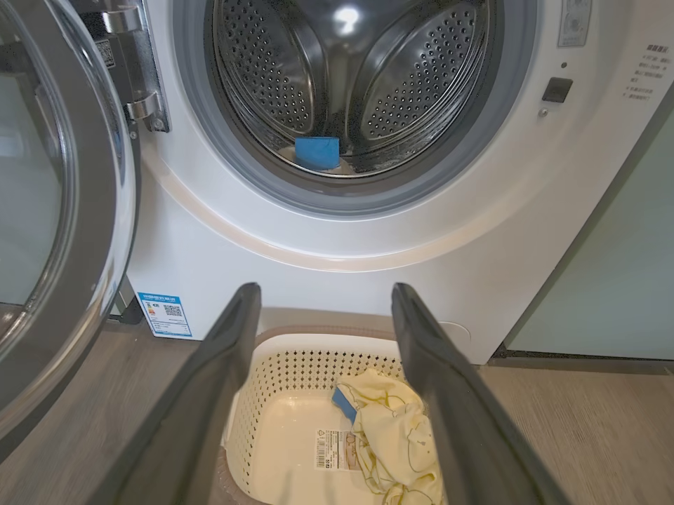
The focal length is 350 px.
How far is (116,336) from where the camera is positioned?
2.122ft

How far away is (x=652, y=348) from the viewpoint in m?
0.58

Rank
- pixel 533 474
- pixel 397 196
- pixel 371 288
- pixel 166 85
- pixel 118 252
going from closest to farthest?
pixel 533 474
pixel 118 252
pixel 166 85
pixel 397 196
pixel 371 288

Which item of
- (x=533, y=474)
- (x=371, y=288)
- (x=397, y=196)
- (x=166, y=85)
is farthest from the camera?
(x=371, y=288)

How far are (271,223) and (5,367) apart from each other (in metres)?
0.29

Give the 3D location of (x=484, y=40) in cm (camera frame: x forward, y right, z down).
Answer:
(31.5, 13.9, -19.9)

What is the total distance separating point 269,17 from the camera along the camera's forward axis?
0.35 metres

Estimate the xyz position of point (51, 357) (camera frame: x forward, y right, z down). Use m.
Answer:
(0.205, -0.176, 0.065)

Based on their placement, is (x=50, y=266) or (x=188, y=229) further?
(x=188, y=229)

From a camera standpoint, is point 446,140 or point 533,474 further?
point 446,140

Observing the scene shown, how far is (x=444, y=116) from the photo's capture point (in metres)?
0.37

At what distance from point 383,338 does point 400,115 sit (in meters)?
0.30

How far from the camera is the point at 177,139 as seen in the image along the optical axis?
37.2 centimetres

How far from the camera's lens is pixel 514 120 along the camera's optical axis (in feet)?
1.13

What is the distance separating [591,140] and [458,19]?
0.18 metres

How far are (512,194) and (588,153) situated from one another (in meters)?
0.08

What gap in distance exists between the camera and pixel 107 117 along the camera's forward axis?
7.85 inches

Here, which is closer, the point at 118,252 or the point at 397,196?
the point at 118,252

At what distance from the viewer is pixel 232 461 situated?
0.37 metres

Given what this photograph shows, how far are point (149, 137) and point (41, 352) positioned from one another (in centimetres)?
24.8

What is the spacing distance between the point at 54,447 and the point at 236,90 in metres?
0.58

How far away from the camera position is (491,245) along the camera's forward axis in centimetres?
43.2

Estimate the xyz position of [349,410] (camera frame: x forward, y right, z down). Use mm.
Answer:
(541, 21, 246)
